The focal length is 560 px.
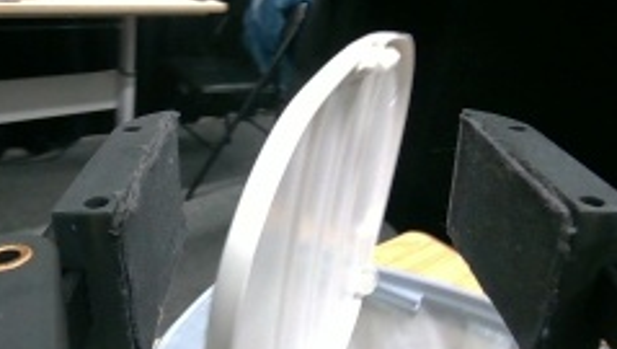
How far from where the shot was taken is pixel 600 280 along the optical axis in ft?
0.261

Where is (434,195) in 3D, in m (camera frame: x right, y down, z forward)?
(0.363, 0.060, 1.637)

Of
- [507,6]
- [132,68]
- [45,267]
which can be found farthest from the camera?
[132,68]

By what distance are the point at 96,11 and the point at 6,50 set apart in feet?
1.975

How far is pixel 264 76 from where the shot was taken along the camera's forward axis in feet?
6.773

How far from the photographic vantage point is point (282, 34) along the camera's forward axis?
2.077m

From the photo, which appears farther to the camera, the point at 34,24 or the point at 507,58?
the point at 34,24

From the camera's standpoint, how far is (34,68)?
1991 millimetres

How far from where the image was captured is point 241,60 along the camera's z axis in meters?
2.384

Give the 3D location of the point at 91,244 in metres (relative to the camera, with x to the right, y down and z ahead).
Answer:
(-0.030, 0.010, 0.075)

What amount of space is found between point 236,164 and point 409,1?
1109mm

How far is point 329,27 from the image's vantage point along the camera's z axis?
164.9 centimetres

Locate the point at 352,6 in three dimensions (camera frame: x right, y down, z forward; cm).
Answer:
(12.2, -47.1, 157.7)

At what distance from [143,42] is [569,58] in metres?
1.599

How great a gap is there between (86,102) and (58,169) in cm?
29.8

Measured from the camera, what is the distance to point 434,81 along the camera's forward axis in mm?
1583

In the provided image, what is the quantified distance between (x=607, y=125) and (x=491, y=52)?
343mm

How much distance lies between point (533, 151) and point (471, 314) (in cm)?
20.1

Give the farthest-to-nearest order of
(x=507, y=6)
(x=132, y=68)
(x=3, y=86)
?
(x=132, y=68) → (x=3, y=86) → (x=507, y=6)

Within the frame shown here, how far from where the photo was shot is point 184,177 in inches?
87.61

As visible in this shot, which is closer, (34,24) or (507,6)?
(507,6)

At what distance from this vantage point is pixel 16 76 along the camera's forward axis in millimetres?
1959

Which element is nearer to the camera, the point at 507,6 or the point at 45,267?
the point at 45,267
